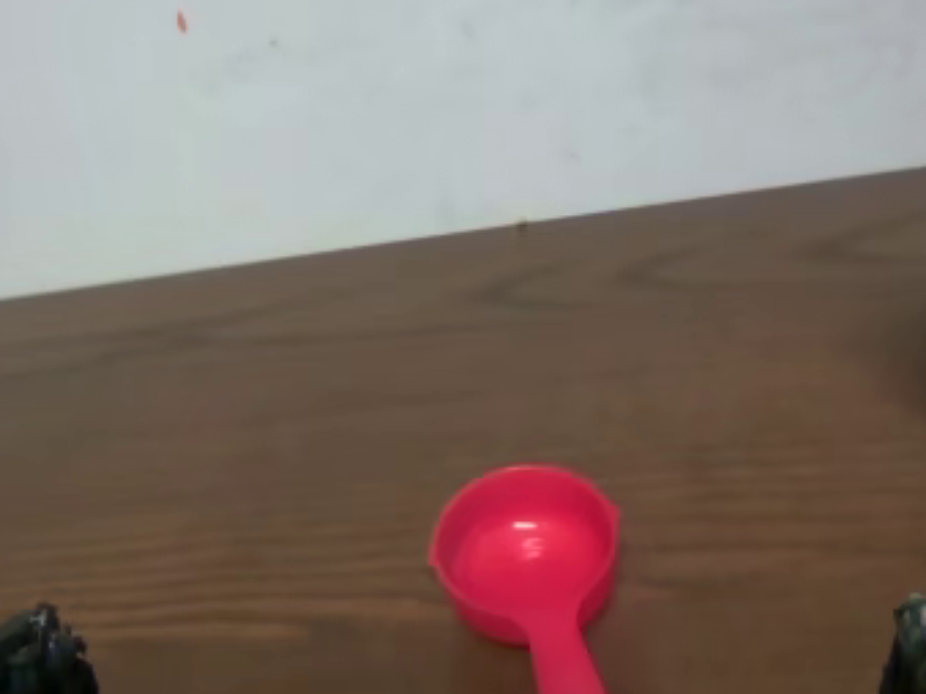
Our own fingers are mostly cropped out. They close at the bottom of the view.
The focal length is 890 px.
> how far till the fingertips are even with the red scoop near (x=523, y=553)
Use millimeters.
190 millimeters
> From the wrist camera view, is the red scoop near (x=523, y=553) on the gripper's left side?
no
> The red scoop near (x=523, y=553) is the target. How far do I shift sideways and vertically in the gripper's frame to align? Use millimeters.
12 millimeters to the right, 134 millimeters down
